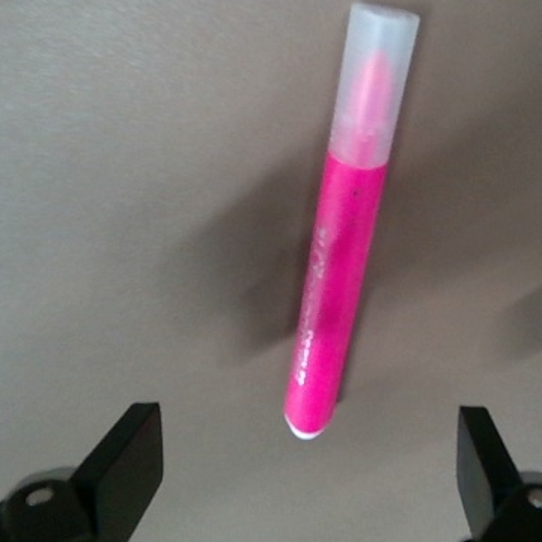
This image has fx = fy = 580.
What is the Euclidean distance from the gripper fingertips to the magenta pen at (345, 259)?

4.8 centimetres

